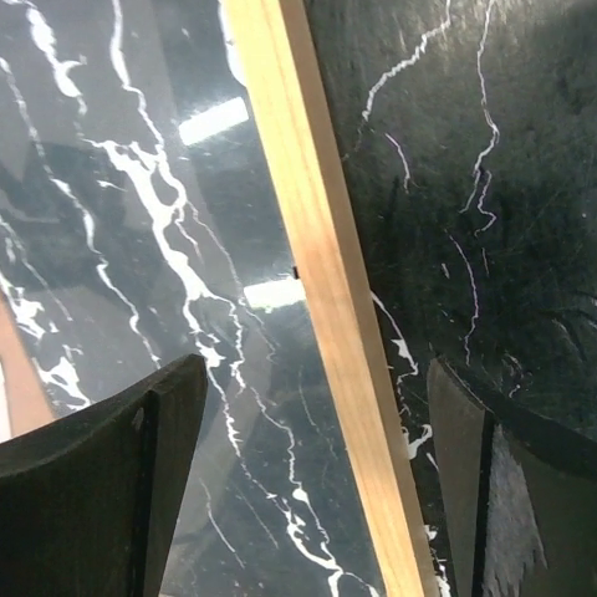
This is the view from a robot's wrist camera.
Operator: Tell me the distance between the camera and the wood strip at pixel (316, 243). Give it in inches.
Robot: 6.3
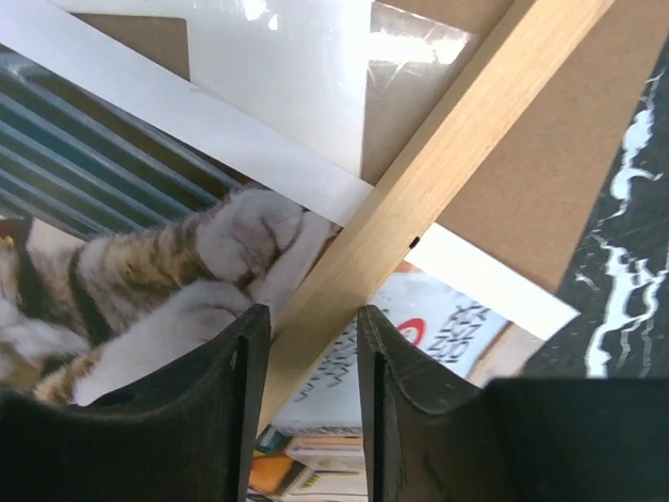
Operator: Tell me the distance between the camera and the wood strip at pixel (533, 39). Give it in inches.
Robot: 4.9
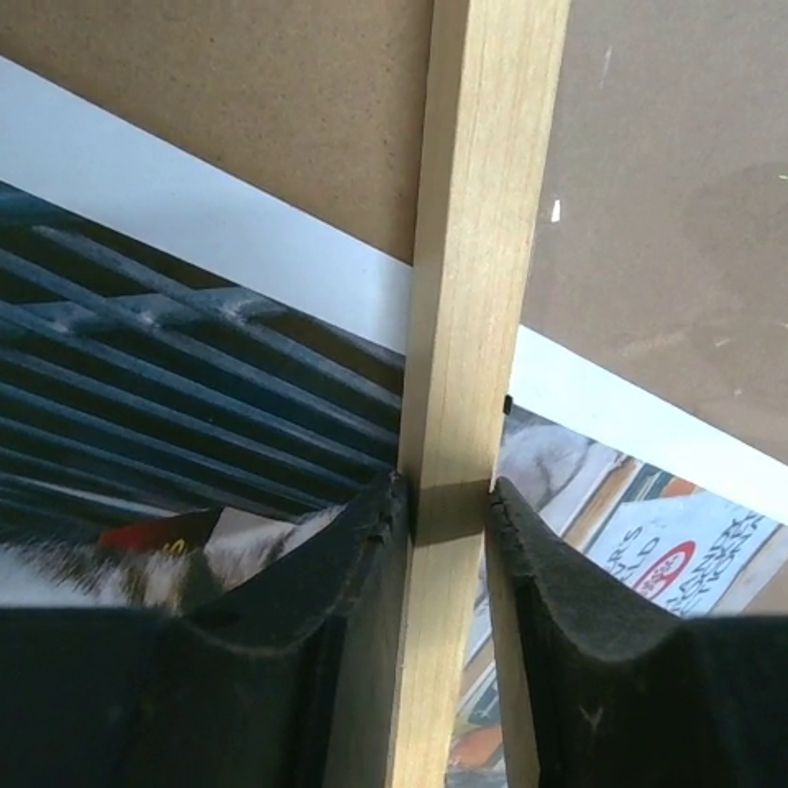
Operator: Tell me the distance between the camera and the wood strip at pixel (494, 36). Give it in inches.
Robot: 4.2
